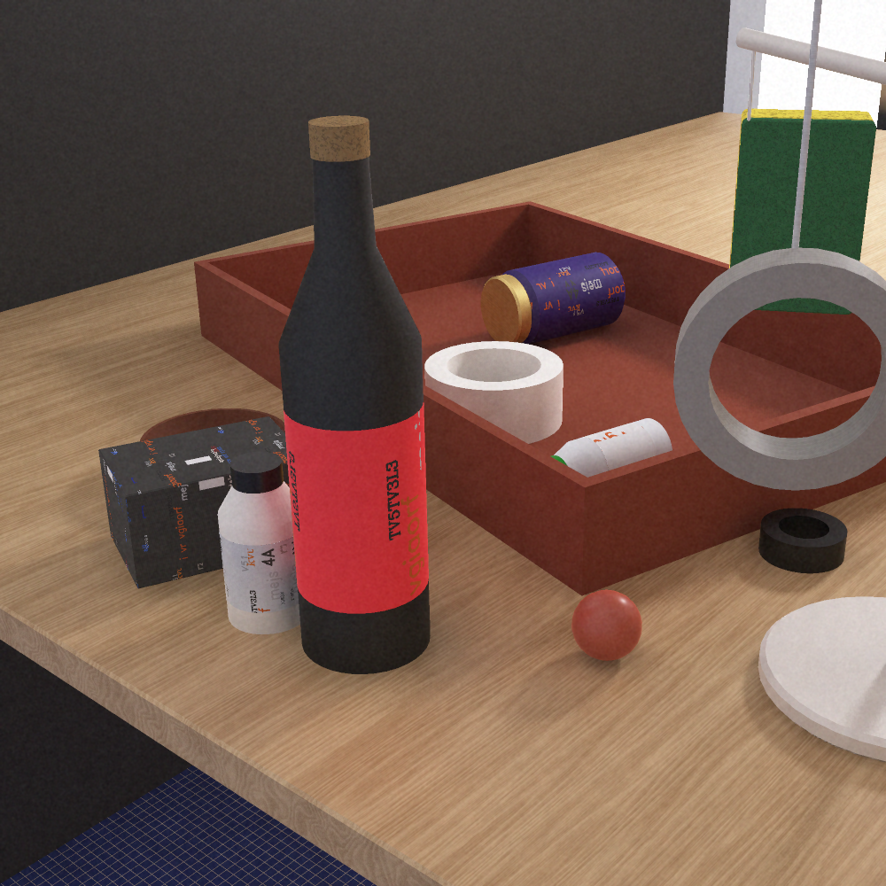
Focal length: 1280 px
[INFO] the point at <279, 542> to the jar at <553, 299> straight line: 51 cm
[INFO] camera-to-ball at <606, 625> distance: 71 cm
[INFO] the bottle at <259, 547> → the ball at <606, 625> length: 20 cm
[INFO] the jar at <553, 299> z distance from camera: 117 cm
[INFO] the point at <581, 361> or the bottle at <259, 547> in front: The bottle at <259, 547>
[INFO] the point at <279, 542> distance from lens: 74 cm
